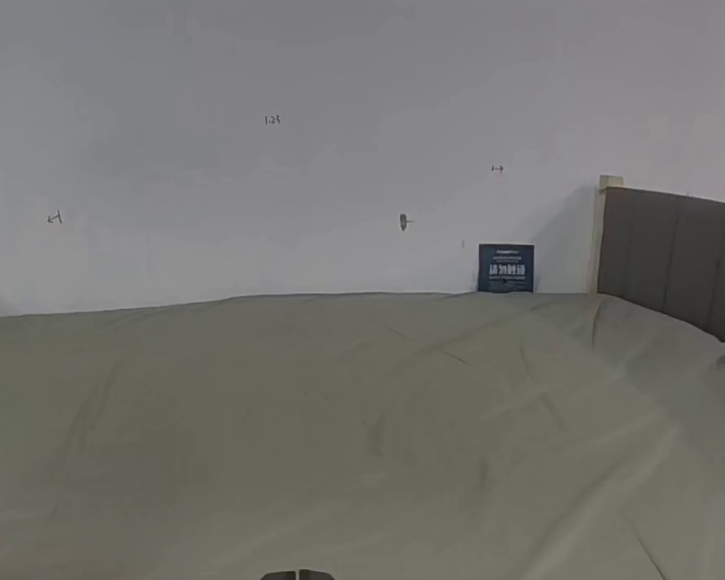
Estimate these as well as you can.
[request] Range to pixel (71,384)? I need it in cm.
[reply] approximately 63.9cm
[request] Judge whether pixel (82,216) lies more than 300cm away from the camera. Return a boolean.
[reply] false
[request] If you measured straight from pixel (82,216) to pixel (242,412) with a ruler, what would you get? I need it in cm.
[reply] approximately 92.9cm
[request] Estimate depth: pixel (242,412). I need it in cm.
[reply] approximately 57.0cm
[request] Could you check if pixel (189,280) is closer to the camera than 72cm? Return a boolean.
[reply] false
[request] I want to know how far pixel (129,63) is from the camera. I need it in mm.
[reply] approximately 1083mm
